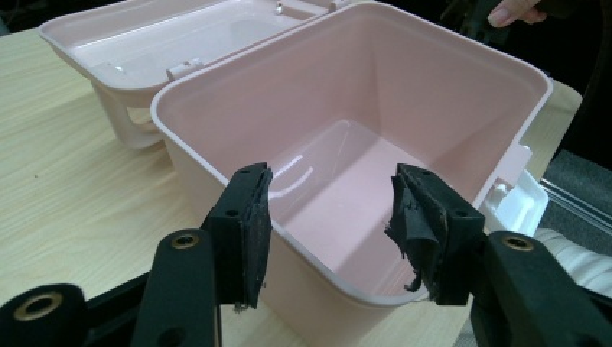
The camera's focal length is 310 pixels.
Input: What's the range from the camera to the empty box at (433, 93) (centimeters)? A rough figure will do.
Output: 28 centimeters
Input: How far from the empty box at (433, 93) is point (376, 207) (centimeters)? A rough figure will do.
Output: 11 centimeters
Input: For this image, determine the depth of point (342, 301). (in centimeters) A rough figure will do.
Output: 12 centimeters
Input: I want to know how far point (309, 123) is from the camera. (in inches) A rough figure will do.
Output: 12 inches
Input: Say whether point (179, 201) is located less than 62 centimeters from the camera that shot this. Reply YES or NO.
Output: YES
